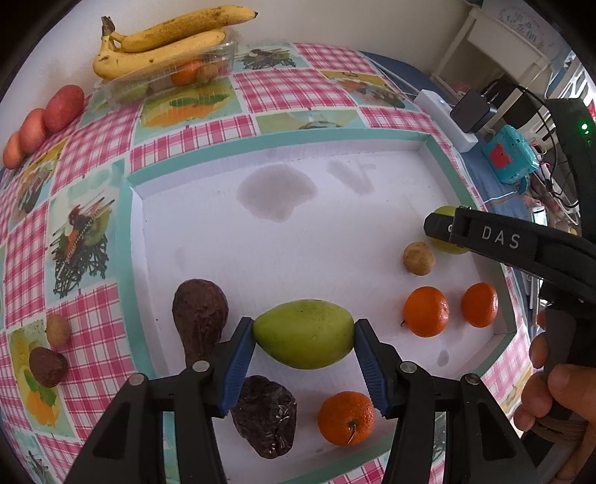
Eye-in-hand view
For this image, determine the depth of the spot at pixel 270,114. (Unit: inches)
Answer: 7.2 in
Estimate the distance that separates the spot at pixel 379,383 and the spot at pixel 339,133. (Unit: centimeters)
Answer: 17.5 cm
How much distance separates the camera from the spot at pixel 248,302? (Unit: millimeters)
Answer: 138 mm
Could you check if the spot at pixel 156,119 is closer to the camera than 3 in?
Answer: no
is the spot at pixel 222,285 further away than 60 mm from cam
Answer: yes
